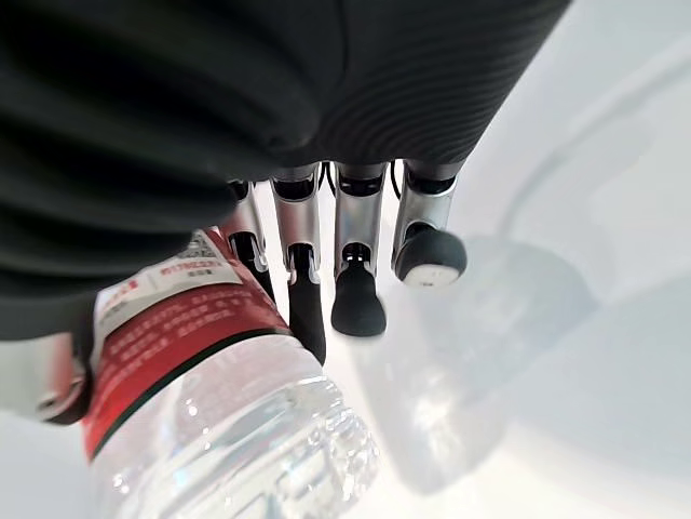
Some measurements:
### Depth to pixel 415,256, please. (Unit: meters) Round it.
Approx. 0.11 m.

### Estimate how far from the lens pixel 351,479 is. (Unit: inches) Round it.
Approx. 3 in.

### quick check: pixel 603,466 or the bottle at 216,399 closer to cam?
The bottle at 216,399.

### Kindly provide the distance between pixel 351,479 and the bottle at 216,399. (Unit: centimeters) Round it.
Approx. 4 cm.

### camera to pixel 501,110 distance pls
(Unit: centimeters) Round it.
Approx. 20 cm.

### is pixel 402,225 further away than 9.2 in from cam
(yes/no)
No.

